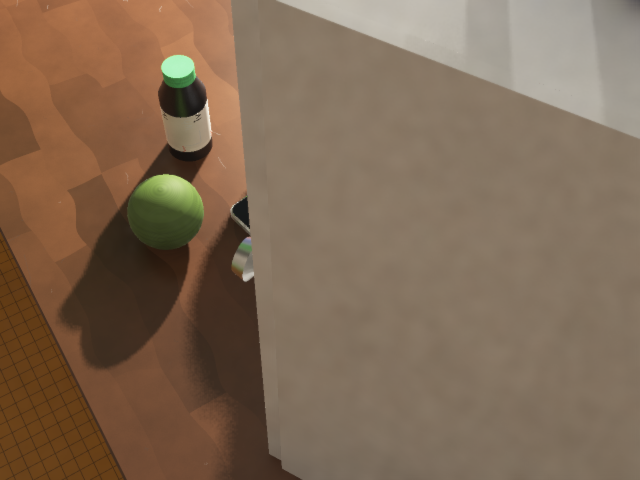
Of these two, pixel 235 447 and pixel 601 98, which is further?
pixel 235 447

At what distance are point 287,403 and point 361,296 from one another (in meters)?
0.18

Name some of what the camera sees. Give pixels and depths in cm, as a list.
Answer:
- bottle (184, 110): 79.5 cm

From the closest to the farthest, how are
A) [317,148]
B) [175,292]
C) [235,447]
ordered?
[317,148] < [235,447] < [175,292]

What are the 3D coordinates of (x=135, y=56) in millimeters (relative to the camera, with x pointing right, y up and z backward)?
(-206, 205, -940)

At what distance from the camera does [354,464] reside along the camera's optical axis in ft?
1.92

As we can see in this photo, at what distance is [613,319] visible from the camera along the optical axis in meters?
0.32

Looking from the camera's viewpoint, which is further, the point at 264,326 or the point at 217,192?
the point at 217,192

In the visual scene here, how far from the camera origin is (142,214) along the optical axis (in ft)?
2.44

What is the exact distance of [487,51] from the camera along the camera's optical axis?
27.3 centimetres

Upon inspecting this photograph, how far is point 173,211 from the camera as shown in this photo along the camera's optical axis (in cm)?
74.4

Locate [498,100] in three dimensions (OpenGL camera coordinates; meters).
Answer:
(0.057, 0.045, -0.269)

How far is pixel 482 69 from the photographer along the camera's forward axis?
0.27 m

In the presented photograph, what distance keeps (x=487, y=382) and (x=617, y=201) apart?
6.15 inches

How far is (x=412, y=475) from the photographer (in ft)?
1.80

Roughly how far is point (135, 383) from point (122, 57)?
1.312ft

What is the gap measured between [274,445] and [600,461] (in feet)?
1.00

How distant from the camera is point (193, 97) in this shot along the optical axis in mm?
792
